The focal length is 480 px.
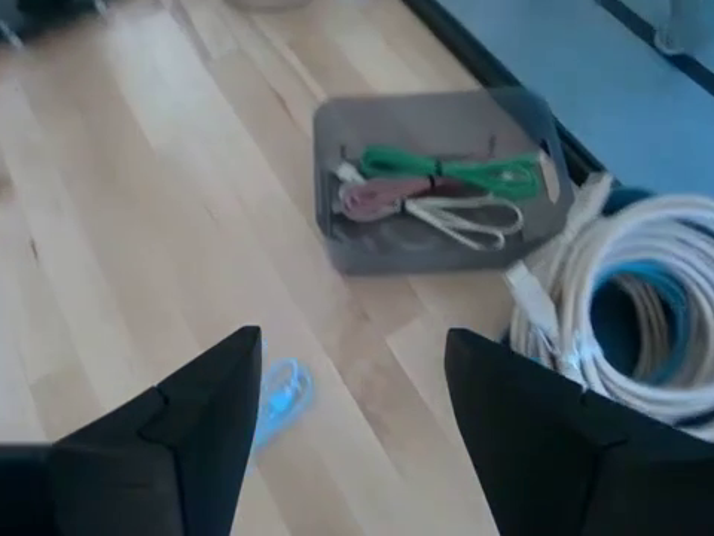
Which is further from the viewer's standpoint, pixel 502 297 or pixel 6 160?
pixel 6 160

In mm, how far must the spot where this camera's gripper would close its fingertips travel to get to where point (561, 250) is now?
252

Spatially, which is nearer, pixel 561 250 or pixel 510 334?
pixel 561 250

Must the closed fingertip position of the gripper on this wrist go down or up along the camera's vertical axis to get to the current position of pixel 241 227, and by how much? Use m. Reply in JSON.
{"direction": "up", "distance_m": 0.057}

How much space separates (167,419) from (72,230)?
1.513 ft

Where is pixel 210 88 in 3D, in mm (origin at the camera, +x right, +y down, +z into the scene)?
(-162, -197, 514)

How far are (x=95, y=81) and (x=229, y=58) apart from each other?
0.153 m

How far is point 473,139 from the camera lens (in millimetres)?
483

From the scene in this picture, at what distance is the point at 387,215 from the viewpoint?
1.499ft

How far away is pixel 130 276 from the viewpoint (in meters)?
0.428

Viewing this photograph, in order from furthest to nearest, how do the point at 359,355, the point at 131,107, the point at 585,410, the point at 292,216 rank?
1. the point at 131,107
2. the point at 292,216
3. the point at 359,355
4. the point at 585,410

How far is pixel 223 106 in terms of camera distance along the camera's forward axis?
505 mm

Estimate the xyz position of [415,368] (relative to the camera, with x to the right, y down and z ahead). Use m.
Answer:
(0.048, 0.083, 0.406)

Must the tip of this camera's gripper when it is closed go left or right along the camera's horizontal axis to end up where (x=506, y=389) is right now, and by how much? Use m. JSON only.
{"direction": "right", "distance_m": 0.024}

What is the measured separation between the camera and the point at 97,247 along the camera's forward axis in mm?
437

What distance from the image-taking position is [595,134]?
1501 millimetres

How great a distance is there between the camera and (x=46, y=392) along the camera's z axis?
386 mm

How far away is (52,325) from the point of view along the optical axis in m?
0.408

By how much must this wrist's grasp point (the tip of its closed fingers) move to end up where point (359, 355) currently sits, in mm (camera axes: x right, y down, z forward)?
(0, 55, 299)

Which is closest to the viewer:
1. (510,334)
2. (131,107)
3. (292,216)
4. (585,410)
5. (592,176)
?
(585,410)

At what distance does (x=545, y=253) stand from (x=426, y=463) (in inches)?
7.15

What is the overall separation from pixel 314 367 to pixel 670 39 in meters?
1.833

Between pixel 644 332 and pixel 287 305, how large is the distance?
279 mm

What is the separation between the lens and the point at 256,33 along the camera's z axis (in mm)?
546

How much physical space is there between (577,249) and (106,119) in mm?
470

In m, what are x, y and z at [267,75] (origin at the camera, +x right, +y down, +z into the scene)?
(-0.100, -0.213, 0.522)

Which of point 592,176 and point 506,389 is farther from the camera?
point 592,176
